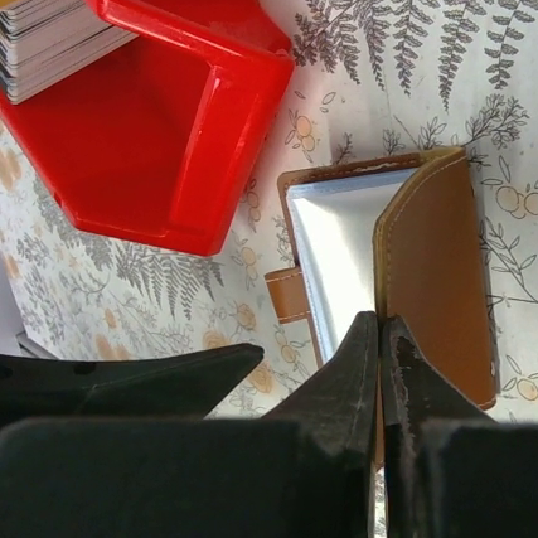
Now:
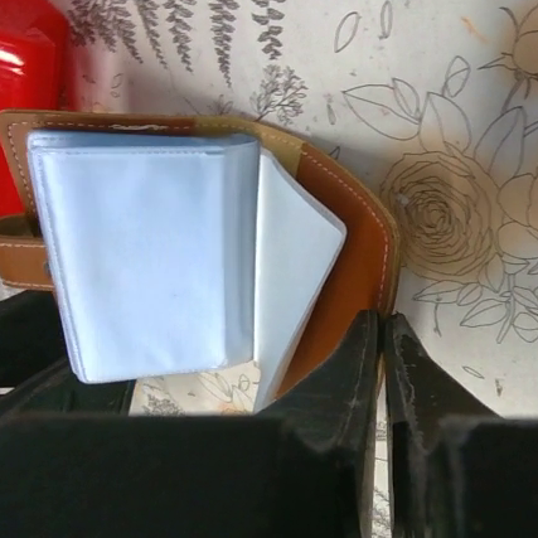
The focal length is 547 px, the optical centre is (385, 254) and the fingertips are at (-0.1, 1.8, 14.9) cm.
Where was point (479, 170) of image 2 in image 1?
out of view
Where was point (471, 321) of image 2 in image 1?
out of view
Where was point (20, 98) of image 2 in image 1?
[256, 108]
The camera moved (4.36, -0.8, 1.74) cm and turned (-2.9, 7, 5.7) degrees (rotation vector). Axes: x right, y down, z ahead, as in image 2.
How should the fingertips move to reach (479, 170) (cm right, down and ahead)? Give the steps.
Match in image 1: out of view, so can't triangulate
Depth ≈ 14.6 cm
Right of the camera = (x - centre x) * depth / focal length = (479 - 385) * 14.6 / 547 = 2.5 cm
Down from the camera = (y - centre y) * depth / focal length = (170 - 254) * 14.6 / 547 = -2.2 cm
From the fingertips = (right, down, depth) - fingertips = (2.5, -2.2, 14.6) - (-0.1, 1.8, 14.9) = (2.6, -4.0, -0.3) cm
Between the fingers? no
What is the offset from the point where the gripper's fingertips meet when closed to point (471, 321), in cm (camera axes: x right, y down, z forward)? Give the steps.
Match in image 1: out of view, so can't triangulate
Depth ≈ 16.8 cm
Right of the camera = (x - centre x) * depth / focal length = (471 - 385) * 16.8 / 547 = 2.6 cm
Down from the camera = (y - centre y) * depth / focal length = (321 - 254) * 16.8 / 547 = 2.1 cm
From the fingertips = (right, down, depth) - fingertips = (2.6, 2.1, 16.8) - (-0.1, 1.8, 14.9) = (2.7, 0.3, 1.9) cm
Between the fingers? maybe
